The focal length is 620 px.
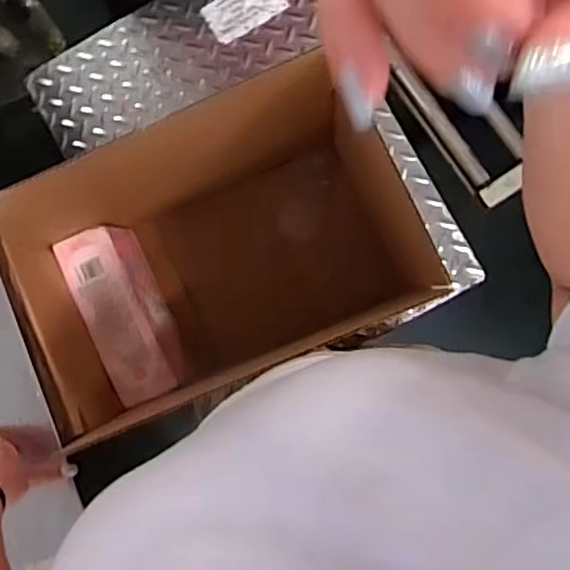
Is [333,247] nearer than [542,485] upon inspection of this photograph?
No

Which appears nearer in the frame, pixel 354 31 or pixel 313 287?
pixel 354 31

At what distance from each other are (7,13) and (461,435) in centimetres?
130.9

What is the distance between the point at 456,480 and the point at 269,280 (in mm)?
731

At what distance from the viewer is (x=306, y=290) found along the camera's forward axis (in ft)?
3.189

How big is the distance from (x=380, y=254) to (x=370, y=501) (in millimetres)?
700

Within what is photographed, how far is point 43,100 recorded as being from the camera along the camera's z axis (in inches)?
40.26

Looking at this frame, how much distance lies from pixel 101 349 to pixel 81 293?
85 mm

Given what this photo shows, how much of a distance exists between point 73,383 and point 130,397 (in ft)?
0.330

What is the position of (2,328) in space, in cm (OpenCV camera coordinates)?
(-33.1, 5.1, 71.6)

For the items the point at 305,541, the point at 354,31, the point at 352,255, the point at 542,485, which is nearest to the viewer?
the point at 354,31

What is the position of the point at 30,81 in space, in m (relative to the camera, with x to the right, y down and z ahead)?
(-0.423, -0.337, 1.020)

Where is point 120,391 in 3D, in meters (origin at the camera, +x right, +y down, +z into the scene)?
(-0.233, 0.150, 0.870)

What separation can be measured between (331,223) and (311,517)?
710 mm

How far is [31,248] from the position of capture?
79.2cm

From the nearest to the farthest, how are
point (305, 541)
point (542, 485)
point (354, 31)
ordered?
point (354, 31) → point (542, 485) → point (305, 541)

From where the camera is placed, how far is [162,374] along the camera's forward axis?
874 millimetres

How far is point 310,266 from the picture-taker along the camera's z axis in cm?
96.8

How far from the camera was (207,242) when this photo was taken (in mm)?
990

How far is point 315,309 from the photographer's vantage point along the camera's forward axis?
972 mm

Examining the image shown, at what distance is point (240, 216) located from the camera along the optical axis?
98.7 centimetres

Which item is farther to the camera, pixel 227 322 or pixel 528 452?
pixel 227 322

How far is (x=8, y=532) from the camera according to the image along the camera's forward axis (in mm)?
607
